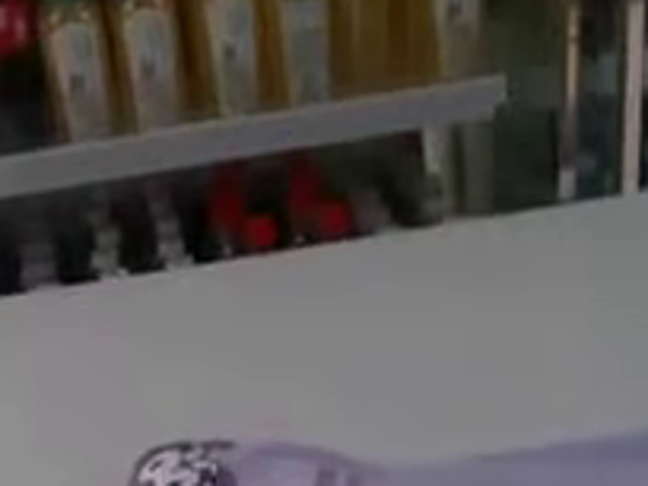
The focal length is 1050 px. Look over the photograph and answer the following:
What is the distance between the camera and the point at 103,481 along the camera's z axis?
353mm

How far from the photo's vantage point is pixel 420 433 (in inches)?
14.61

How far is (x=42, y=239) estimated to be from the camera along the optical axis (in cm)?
119.5

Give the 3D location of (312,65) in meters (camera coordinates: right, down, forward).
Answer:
(-0.015, -0.169, 1.034)

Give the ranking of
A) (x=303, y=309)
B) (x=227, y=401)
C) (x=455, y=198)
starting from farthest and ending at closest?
(x=455, y=198)
(x=303, y=309)
(x=227, y=401)

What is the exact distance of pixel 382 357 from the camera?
0.42m

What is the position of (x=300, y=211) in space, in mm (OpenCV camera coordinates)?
(-29, -32, 1123)

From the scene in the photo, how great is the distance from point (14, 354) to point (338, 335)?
141 millimetres

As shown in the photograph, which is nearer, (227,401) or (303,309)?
(227,401)

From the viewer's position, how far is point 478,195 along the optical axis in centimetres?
118.9

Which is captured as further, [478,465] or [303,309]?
[303,309]

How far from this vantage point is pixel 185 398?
400 mm

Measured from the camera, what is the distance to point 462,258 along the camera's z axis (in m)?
0.50

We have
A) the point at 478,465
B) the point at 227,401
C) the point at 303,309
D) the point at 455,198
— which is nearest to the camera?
the point at 478,465

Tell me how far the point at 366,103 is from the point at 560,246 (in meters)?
0.55

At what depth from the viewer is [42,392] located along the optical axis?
16.21 inches

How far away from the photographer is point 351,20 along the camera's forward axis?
104.6 centimetres

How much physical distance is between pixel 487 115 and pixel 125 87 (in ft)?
1.17

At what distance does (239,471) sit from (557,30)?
78.4 centimetres

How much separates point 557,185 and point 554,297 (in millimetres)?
579

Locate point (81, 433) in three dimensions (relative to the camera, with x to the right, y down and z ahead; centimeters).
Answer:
(-9.2, 7.2, 38.2)

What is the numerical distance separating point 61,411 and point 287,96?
67.9 cm

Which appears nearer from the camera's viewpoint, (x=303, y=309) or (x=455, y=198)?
(x=303, y=309)
